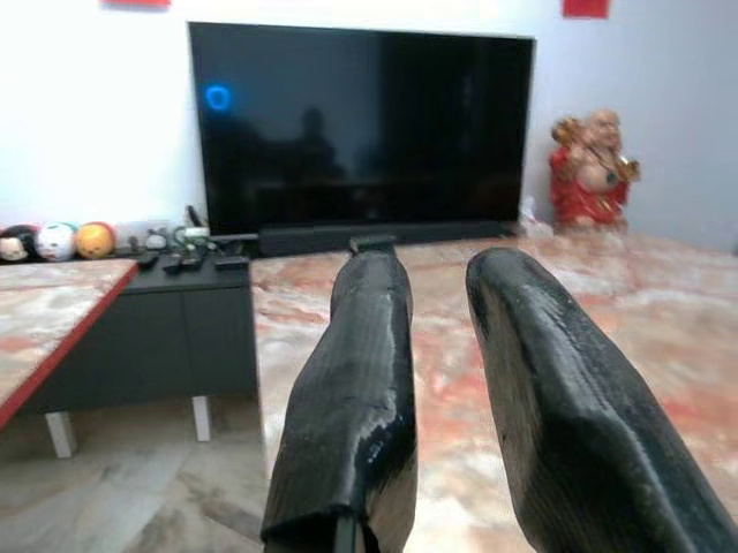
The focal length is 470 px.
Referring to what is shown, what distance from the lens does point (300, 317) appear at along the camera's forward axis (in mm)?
612

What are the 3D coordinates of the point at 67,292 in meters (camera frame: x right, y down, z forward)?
(-0.466, 0.035, 0.714)

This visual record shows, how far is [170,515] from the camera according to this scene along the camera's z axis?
1.204 m

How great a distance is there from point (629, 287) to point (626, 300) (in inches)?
2.44

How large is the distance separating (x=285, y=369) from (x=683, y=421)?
36.5 cm

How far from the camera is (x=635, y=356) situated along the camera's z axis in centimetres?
49.6

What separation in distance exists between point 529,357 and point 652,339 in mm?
567

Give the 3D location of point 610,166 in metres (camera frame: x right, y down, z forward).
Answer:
(0.858, -0.362, 1.597)

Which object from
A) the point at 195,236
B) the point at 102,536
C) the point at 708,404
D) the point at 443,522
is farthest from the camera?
the point at 195,236

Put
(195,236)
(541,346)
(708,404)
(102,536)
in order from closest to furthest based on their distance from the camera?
(541,346)
(708,404)
(102,536)
(195,236)

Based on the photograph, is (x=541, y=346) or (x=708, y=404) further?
(x=708, y=404)

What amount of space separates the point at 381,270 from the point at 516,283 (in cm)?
2.4

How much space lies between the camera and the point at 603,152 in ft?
5.267

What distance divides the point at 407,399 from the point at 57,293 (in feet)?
2.660

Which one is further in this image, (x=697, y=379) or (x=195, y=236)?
(x=195, y=236)

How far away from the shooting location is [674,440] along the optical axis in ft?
0.198

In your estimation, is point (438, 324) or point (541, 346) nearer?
point (541, 346)

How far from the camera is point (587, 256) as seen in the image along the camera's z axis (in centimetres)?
86.9

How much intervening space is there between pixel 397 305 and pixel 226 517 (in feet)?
4.419

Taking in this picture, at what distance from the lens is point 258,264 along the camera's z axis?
854 millimetres

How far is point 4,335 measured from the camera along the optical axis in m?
0.566

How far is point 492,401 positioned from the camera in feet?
0.305

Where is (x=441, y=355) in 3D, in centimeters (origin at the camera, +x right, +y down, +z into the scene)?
(8.3, 9.5, 50.6)
